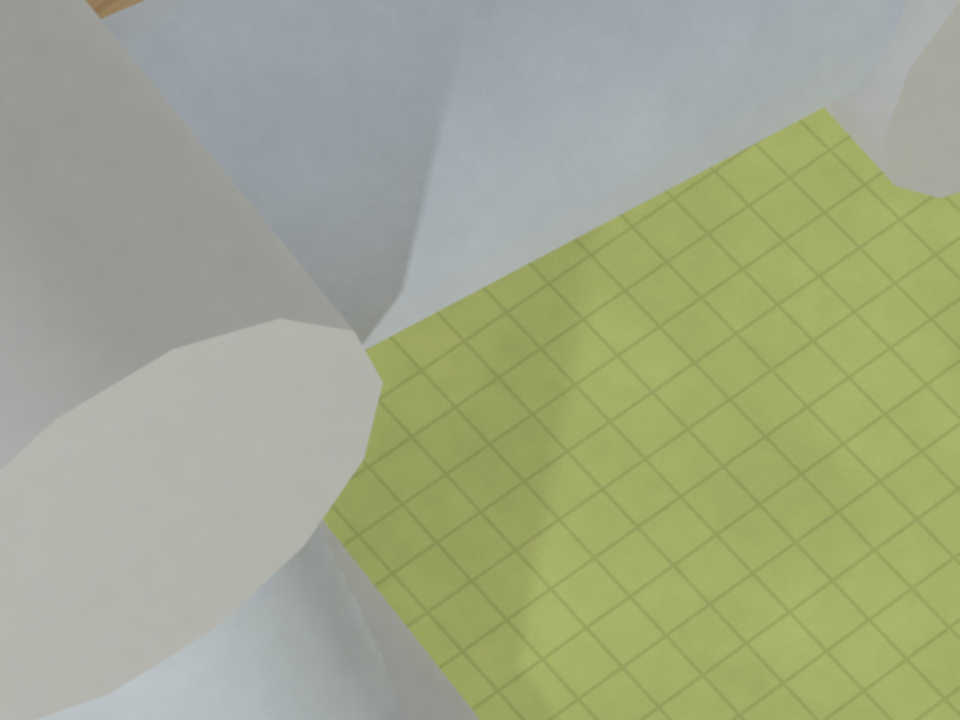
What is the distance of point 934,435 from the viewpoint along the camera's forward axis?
1.275 m

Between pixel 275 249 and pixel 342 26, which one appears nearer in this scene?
pixel 275 249

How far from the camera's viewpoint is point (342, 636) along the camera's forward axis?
0.920m

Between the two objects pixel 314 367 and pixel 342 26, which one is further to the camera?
pixel 342 26

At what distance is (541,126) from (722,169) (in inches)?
19.31

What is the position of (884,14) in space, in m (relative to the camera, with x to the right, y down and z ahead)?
(0.085, -0.073, 0.919)

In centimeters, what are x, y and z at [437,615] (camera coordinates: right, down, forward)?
(-1.2, 7.3, 124.5)

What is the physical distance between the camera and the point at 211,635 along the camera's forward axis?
84.9cm

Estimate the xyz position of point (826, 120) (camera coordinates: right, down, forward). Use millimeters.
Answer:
(106, -73, 1333)

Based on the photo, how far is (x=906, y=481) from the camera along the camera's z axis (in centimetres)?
126.7

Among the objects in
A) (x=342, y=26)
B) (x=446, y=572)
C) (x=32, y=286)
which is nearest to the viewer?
(x=32, y=286)

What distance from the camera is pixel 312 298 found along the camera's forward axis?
2.476 feet

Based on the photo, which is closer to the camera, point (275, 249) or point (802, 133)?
point (275, 249)

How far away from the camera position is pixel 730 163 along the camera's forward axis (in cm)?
132.5

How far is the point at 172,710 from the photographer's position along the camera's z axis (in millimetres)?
867

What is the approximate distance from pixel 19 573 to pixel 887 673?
1.729 feet

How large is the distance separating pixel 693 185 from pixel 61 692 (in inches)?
22.06

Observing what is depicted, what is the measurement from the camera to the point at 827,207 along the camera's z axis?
1316mm

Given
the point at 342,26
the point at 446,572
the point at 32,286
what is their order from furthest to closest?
the point at 446,572
the point at 342,26
the point at 32,286

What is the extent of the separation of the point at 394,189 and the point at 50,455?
4.40 inches

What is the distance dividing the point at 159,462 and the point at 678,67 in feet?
0.551

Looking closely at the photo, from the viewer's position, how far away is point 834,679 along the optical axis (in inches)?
48.57

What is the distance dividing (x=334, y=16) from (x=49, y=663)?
0.133 meters
